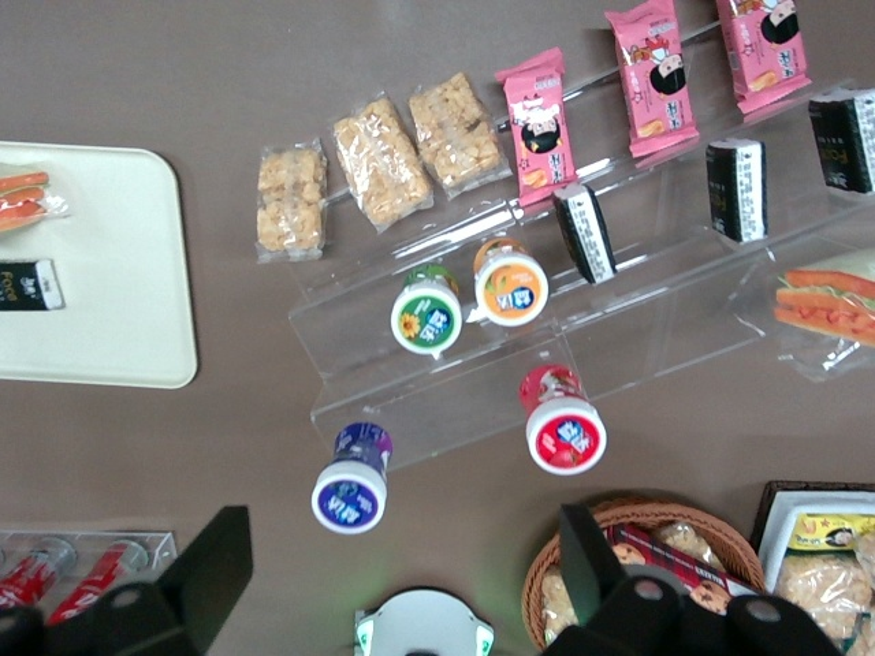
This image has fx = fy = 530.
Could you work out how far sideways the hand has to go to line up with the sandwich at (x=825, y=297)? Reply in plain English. Compared with the fingertips, the sandwich at (x=825, y=297) sits off to the side by 28.3 cm right.
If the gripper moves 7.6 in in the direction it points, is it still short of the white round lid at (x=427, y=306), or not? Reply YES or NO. YES
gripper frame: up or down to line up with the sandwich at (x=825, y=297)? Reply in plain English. In gripper coordinates, pointing straight at the sandwich at (x=825, y=297) requires the gripper to move up.
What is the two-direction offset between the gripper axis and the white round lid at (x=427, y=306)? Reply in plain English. To line the gripper up with the white round lid at (x=427, y=306) in its own frame, it should move 0.4 cm left and 3.8 cm up.
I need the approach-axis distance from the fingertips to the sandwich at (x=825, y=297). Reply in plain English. The forward offset of the sandwich at (x=825, y=297) from the gripper's fingertips along the approach axis is 23.0 cm.
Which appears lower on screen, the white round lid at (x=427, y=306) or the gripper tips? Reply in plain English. The gripper tips are lower in the 2D image.
